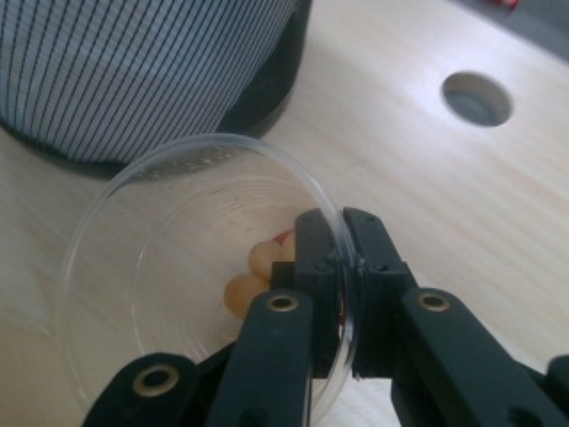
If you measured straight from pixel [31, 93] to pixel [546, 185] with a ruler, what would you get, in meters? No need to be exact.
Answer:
approx 0.27 m
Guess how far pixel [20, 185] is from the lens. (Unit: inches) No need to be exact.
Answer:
Roughly 8 in.
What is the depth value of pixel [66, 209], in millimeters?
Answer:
About 202 mm from the camera.
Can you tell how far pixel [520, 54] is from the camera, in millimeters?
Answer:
Looks like 277 mm.
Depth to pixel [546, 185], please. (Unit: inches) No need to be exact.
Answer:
I'd estimate 9 in.
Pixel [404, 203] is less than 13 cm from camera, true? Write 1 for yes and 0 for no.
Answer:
0
